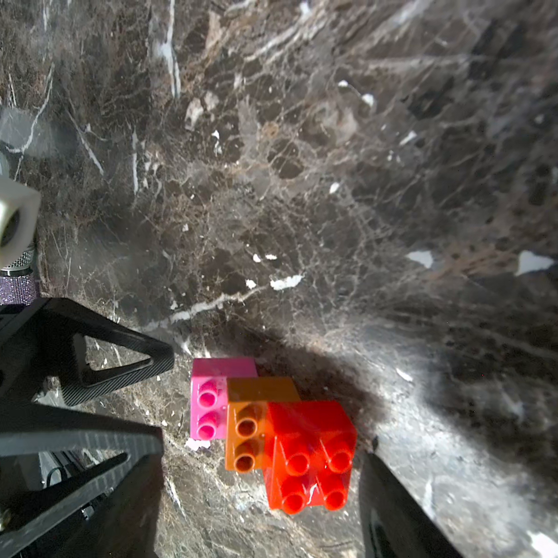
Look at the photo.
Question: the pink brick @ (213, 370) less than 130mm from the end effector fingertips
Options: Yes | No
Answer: Yes

